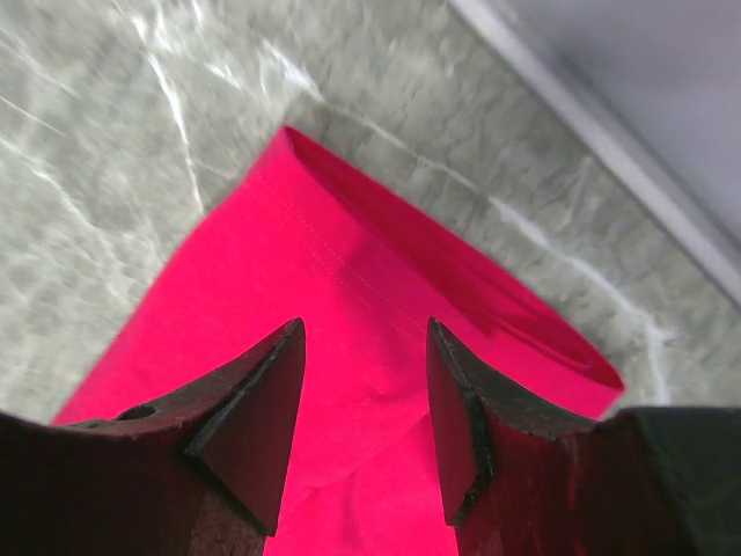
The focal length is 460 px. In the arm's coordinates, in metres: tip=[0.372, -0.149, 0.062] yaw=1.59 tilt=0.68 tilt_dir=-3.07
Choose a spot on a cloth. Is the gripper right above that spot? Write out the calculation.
Cloth: at (313, 242)
Spot straight below the gripper: (371, 304)
Error right in the image ≈ -0.023 m
Error up in the image ≈ 0.025 m
Image right, in the arm's axes = (cos(yaw), sin(yaw)) = (cos(1.59), sin(1.59)) = (-0.019, 1.000)
Image up, in the arm's axes = (-sin(yaw), cos(yaw)) = (-1.000, -0.019)
Move = error right × image right + error up × image up = -0.023 × (-0.019, 1.000) + 0.025 × (-1.000, -0.019) = (-0.025, -0.023) m
Target = tip + move = (0.372, -0.149) + (-0.025, -0.023) = (0.347, -0.172) m
Distance to move = √((-0.025)² + (-0.023)²) = 0.034 m
Lined up (within 0.02 m)? 0.034 ≥ 0.02, so no
